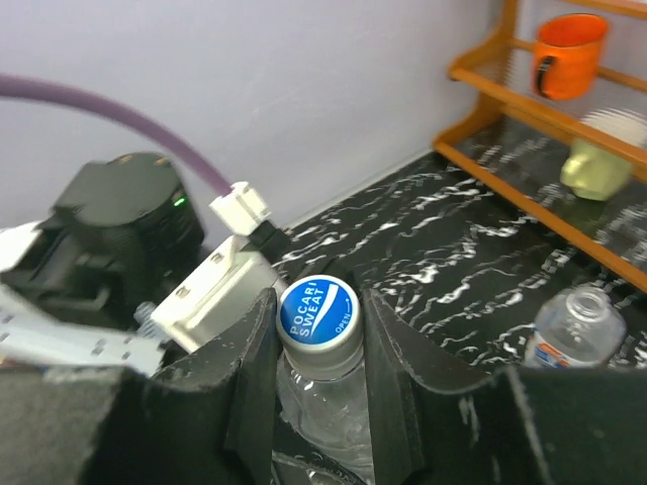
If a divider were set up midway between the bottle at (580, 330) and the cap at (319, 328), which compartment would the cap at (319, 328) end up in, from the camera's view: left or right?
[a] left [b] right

[a]

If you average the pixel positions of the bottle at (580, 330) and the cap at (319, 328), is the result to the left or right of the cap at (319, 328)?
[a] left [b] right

[b]

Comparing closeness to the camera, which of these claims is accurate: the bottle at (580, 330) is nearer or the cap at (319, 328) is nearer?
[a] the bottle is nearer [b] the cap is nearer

[b]

